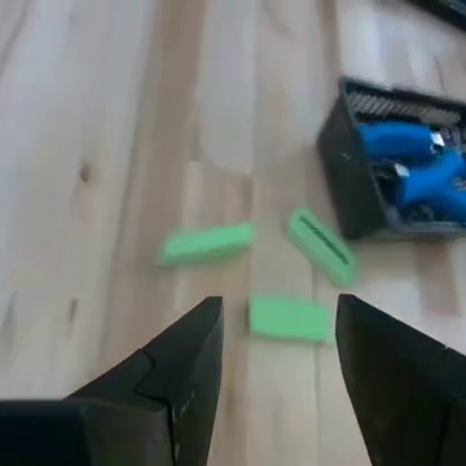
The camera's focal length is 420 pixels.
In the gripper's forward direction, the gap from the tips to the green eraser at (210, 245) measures 13 cm.
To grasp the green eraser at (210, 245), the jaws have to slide left.
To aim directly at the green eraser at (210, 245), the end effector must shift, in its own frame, down.
